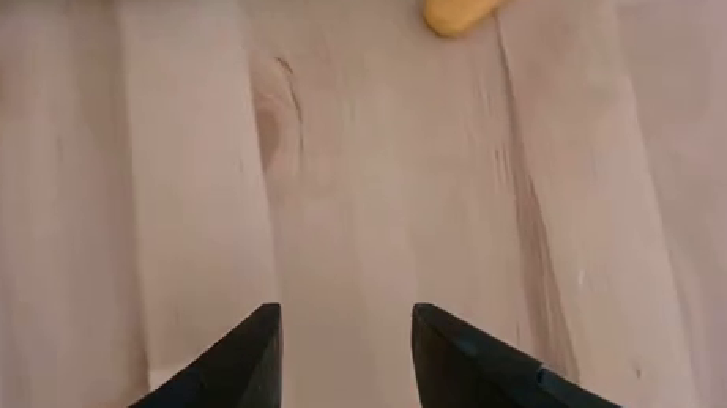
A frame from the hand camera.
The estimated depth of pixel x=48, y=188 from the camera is 0.156 m.
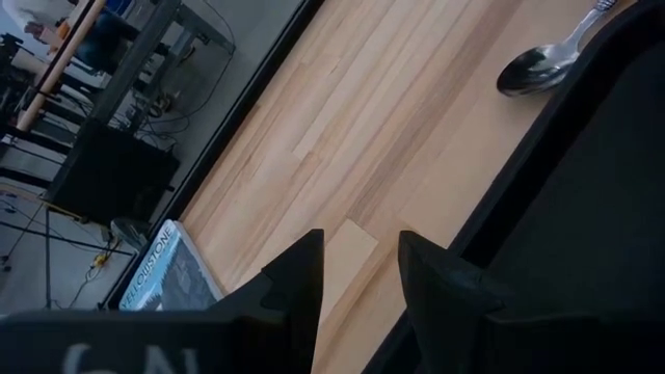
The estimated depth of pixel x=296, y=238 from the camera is 0.335 m.
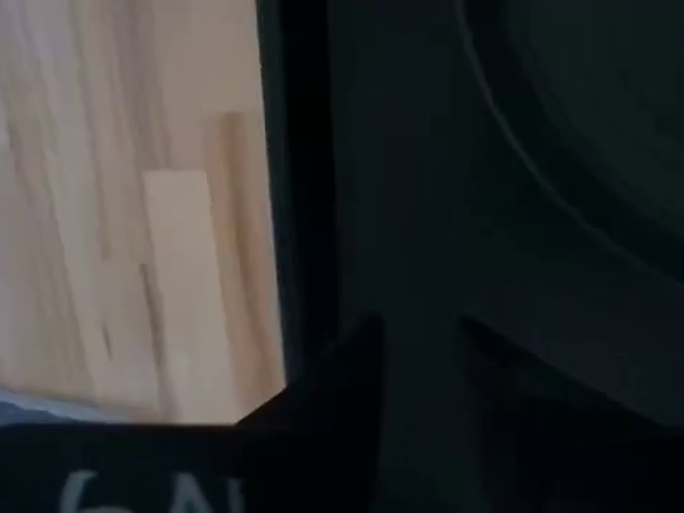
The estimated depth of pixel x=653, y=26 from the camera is 0.149 m.
